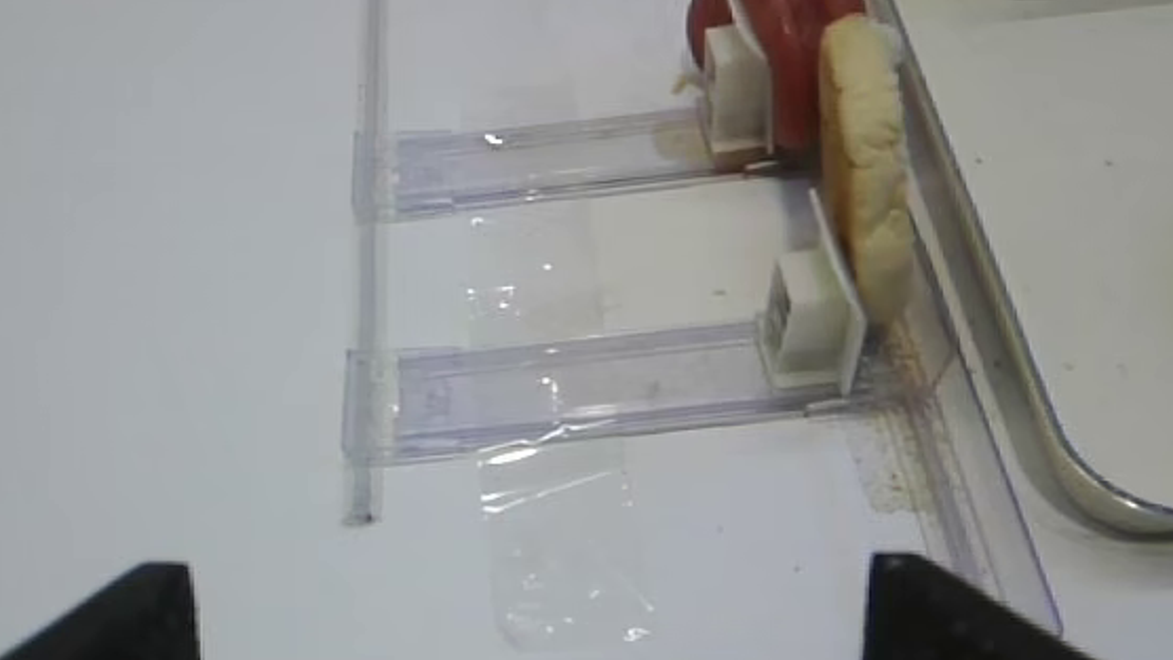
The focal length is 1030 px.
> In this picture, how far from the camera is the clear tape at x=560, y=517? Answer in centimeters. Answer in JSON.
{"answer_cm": 30.1}
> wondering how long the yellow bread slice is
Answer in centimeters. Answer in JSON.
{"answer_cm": 8.6}
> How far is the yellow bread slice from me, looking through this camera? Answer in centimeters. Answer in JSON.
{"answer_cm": 26.5}
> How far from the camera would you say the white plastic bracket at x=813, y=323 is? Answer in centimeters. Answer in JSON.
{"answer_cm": 28.9}
